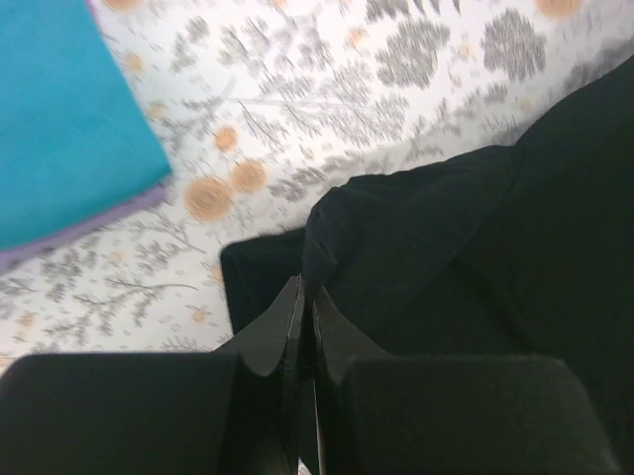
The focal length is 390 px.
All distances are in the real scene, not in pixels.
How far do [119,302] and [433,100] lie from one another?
12.87 inches

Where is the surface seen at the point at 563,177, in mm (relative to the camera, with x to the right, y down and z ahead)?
(221, -55, 334)

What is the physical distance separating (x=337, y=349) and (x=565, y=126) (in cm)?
34.1

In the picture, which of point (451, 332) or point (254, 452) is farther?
point (451, 332)

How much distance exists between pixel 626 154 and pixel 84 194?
1.479 ft

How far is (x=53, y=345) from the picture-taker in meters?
0.337

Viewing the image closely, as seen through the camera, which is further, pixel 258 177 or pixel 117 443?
pixel 258 177

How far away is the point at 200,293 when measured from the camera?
13.29 inches

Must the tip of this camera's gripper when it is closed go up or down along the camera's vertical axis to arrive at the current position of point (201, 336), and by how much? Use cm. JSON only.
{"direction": "down", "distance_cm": 6.5}

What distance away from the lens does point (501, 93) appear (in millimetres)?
341

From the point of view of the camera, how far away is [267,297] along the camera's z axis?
32.6cm

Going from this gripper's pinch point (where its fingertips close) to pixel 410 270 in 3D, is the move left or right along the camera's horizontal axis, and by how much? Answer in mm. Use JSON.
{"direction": "right", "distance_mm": 84}

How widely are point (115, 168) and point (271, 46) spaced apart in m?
0.169

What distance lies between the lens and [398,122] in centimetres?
33.9

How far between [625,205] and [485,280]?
0.139 metres

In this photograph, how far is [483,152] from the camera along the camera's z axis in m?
0.326

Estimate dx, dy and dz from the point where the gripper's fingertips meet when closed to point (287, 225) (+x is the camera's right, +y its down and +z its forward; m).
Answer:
(-0.017, -0.032, 0.188)

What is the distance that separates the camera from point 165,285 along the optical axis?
0.338 m

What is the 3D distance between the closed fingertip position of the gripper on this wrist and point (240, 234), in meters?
0.199

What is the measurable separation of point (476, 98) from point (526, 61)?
5.6 cm

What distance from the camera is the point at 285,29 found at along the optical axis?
0.338 meters

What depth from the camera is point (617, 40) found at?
1.121 feet

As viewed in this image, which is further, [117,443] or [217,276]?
[217,276]

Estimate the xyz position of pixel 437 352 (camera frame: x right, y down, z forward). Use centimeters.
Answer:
(11.0, 9.6, 33.1)

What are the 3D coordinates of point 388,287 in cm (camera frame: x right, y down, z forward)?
(6.4, 3.7, 31.2)
